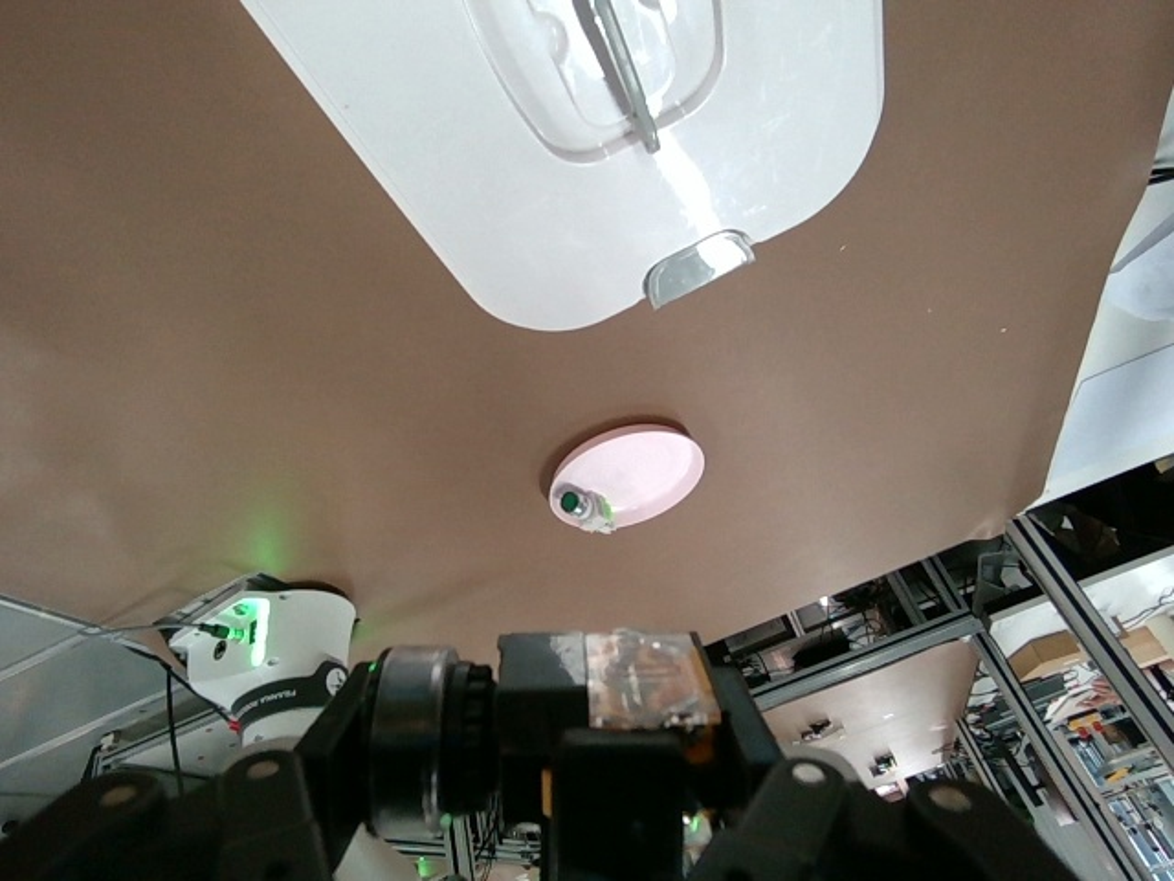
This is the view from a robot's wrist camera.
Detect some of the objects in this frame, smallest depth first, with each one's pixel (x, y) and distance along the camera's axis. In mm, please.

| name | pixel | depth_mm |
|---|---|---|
| white plastic bin lid | [551, 155] | 333 |
| pink plate | [642, 470] | 821 |
| small clear bottle | [589, 511] | 835 |

